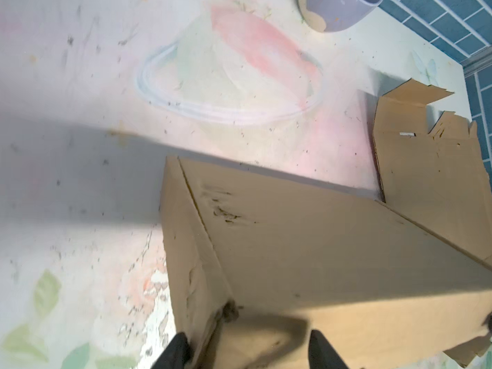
Question: In normalised coordinates running from -1 at the left edge to +1 at the right edge, is the grey-blue cup's horizontal coordinate negative or positive? Format: JSON
Answer: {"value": "positive"}

Question: Is a rightward sweep from the image centre the one that risks meeting the grey-blue cup? Format: JSON
Answer: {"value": "yes"}

Question: Mirror this picture across its horizontal midline: is the box @ (373, 297) now right or left of centre? Format: JSON
Answer: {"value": "right"}

